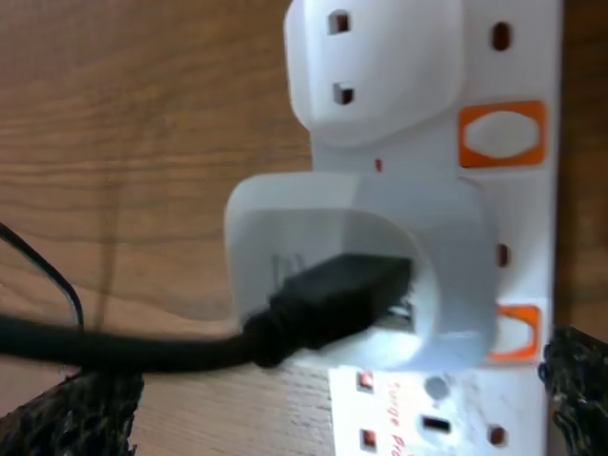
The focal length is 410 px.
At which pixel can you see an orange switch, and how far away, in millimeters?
(502, 134), 100 millimeters

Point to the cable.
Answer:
[86,342]

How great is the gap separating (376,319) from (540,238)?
0.210ft

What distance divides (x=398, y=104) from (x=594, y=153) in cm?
5.9

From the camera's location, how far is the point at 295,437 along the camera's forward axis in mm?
184

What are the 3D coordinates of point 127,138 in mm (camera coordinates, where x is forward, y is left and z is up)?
(192, 81, 41)

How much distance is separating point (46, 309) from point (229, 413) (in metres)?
0.136

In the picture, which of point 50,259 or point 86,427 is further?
point 50,259

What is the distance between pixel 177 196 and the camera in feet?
0.609

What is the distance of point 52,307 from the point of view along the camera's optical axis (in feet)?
0.815

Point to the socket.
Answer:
[518,76]

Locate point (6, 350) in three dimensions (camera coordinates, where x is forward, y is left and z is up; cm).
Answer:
(4.5, 3.1, -1.3)

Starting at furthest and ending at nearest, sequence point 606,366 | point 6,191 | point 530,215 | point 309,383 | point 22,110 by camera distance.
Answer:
point 6,191 → point 22,110 → point 309,383 → point 530,215 → point 606,366

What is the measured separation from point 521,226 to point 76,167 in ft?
0.672

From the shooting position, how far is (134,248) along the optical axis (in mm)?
205

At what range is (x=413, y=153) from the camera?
10.8cm

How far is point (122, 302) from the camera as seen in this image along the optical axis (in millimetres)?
218

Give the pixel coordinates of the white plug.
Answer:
(351, 241)

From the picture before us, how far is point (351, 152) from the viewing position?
0.116 meters

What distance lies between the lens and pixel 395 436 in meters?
0.130

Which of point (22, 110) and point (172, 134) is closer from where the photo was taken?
point (172, 134)
